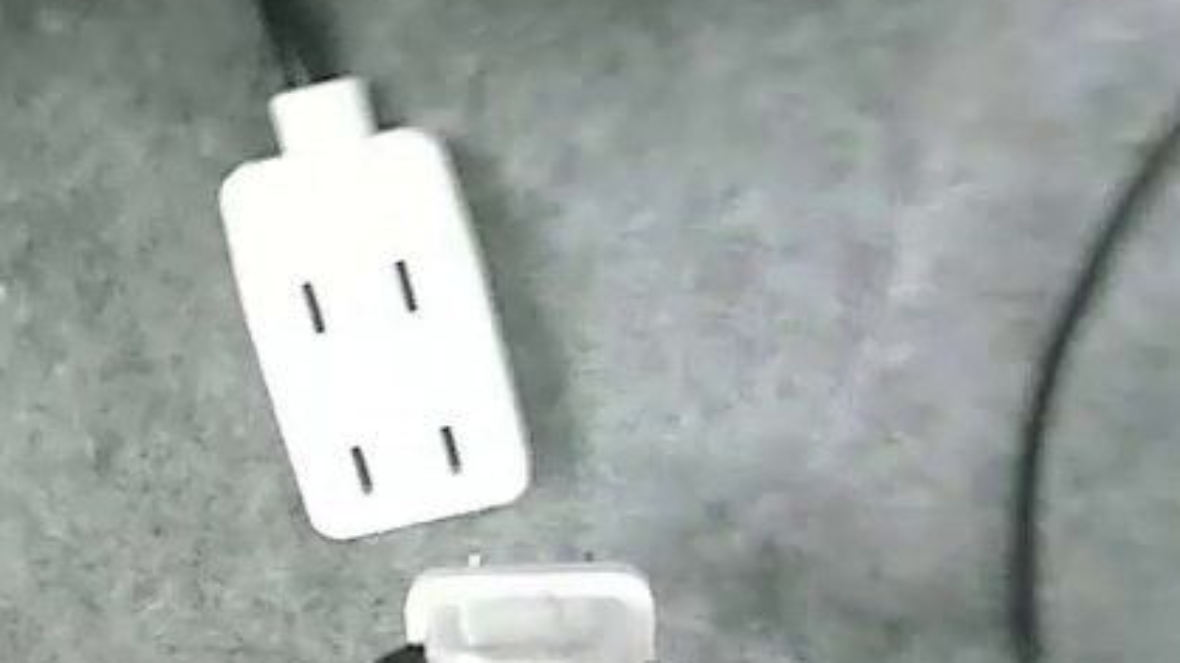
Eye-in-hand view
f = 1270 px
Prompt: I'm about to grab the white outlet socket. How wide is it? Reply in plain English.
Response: Edge to edge, the white outlet socket spans 3.2 cm.

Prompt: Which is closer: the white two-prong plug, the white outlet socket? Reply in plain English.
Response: Looking at the white two-prong plug and the white outlet socket, what sits nearer the lens is the white two-prong plug.

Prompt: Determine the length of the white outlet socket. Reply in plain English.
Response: Measured along its longest side, the white outlet socket is about 5.9 cm.

